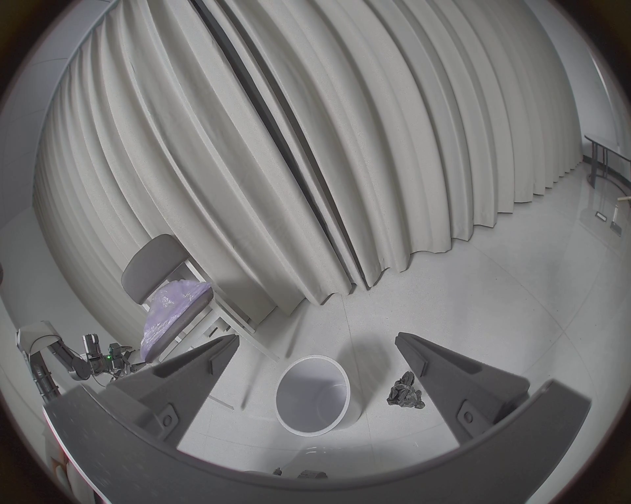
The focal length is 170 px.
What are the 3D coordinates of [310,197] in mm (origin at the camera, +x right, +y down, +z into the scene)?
(-20, -225, 680)

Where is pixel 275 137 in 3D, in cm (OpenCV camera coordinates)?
(-14.9, -43.8, 56.7)

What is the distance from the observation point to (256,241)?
809mm

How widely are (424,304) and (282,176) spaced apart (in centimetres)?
79.8

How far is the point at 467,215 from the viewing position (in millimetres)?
677

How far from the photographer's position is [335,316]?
2.766 ft

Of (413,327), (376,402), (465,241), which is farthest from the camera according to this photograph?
(465,241)

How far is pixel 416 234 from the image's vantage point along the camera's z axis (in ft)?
2.608

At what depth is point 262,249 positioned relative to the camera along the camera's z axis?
83.5 centimetres

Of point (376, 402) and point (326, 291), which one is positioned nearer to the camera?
point (376, 402)

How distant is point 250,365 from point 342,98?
1296 mm

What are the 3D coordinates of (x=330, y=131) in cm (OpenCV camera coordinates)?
(5.9, -45.8, 56.1)

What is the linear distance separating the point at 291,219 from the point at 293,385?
0.648 m

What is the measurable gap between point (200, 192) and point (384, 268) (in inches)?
38.61

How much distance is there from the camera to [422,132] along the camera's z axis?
511 mm

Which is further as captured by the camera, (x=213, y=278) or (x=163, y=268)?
(x=213, y=278)

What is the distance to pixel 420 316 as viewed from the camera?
619 millimetres

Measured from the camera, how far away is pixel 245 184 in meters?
0.612

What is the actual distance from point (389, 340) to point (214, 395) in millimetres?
976

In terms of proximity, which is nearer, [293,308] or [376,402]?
[376,402]

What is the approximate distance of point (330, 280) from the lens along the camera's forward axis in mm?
896

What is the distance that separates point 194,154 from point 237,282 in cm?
68.3

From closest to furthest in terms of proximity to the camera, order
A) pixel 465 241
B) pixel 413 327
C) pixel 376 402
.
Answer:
pixel 376 402 → pixel 413 327 → pixel 465 241
